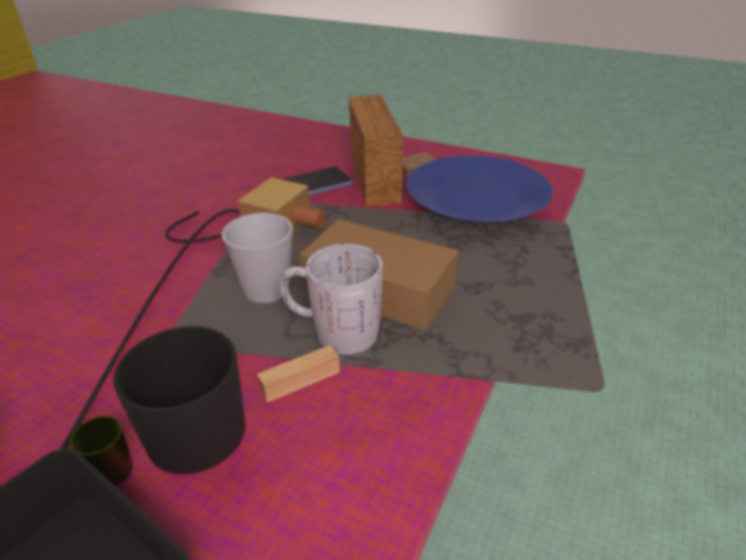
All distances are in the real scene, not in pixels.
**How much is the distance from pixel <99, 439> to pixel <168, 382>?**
8.0 centimeters

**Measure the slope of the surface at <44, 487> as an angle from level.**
90 deg

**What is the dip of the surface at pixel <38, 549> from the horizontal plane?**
0 deg

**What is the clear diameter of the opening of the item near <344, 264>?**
7.8 centimeters

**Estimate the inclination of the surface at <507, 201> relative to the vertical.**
88 deg

